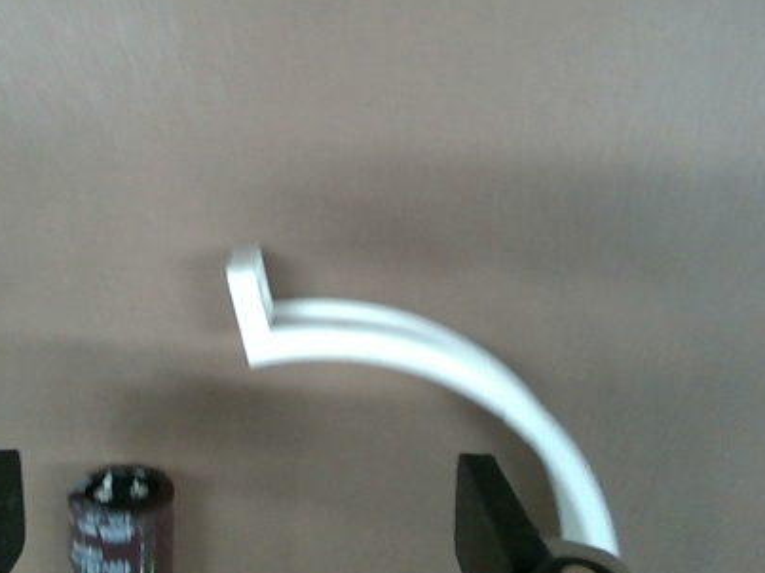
(1) After a vertical flip of this frame, where would the dark brown cylindrical electrolytic capacitor appear: right or left?
A: left
B: right
Solution: A
(2) If the robot pushed the dark brown cylindrical electrolytic capacitor sideways toward the white curved bracket, would it push to the right or left, as seen by the camera?
A: right
B: left
Solution: A
(3) Reading the picture upward from its lower edge, which comes last, the dark brown cylindrical electrolytic capacitor or the white curved bracket?
A: the white curved bracket
B: the dark brown cylindrical electrolytic capacitor
Solution: A
(4) Using the usual image convention with the origin at the top-left corner, which has a greater row index: the dark brown cylindrical electrolytic capacitor or the white curved bracket?
A: the dark brown cylindrical electrolytic capacitor
B: the white curved bracket
Solution: A
